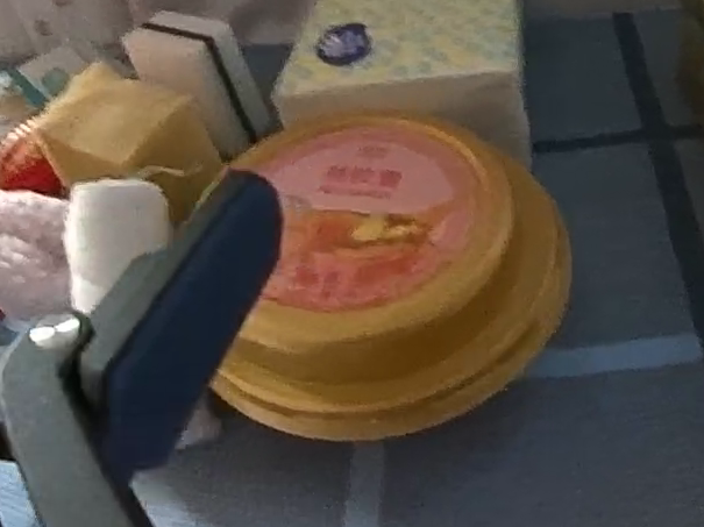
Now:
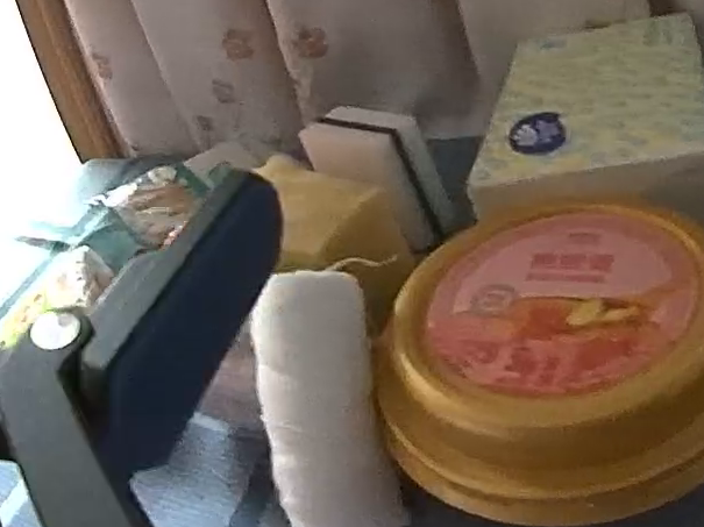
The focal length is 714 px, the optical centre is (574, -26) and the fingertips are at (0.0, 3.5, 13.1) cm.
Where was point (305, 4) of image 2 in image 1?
out of view
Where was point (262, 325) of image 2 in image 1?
[76, 235]
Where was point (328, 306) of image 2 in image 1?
[135, 216]
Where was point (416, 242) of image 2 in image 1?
[227, 150]
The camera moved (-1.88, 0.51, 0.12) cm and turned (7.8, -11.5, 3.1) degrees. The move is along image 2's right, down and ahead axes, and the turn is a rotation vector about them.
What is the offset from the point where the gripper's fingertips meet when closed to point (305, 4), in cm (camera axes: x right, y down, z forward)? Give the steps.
Same point in image 1: out of view, so can't triangulate
Depth ≈ 34.9 cm
Right of the camera ≈ -13.8 cm
Down from the camera ≈ 1.5 cm
From the fingertips = (right, down, depth) − fingertips = (-13.8, 1.5, 34.9) − (0.0, 3.5, 13.1) = (-13.8, -2.0, 21.8) cm
Between the fingers? no
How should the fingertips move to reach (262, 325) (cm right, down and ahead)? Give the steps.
Same point in image 1: (76, 235)
Lens distortion: too large to triangulate
Depth ≈ 17.1 cm
Right of the camera ≈ -8.9 cm
Down from the camera ≈ 10.0 cm
From the fingertips = (right, down, depth) − fingertips = (-8.9, 10.0, 17.1) − (0.0, 3.5, 13.1) = (-8.9, 6.5, 4.0) cm
Between the fingers? no
